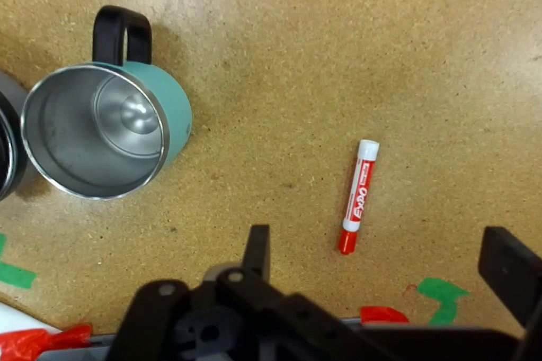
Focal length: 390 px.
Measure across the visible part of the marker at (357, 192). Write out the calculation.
Real span ~ 12.0 cm
Opposite edges: (342, 254), (370, 140)
Span in the image = sqrt((370 - 342)**2 + (254 - 140)**2) = 117 px
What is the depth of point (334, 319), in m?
0.090
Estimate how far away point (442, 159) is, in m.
0.390
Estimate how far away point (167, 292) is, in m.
0.105
